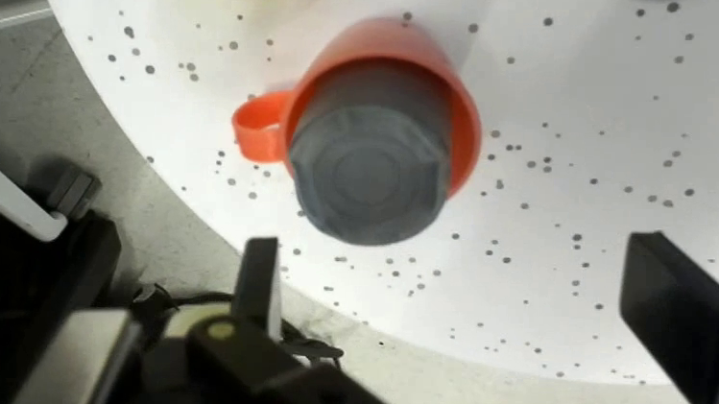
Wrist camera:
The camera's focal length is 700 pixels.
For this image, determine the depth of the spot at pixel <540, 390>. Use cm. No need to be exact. Roughly 111 centimetres
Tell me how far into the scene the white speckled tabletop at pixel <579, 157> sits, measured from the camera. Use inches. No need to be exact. Roughly 10 inches
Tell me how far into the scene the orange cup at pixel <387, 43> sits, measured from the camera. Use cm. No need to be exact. Roughly 19 centimetres
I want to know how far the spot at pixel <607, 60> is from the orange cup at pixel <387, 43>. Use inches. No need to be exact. Roughly 3 inches
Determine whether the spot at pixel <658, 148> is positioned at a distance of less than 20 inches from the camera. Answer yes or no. Yes
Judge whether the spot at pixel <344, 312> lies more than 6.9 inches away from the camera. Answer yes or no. Yes
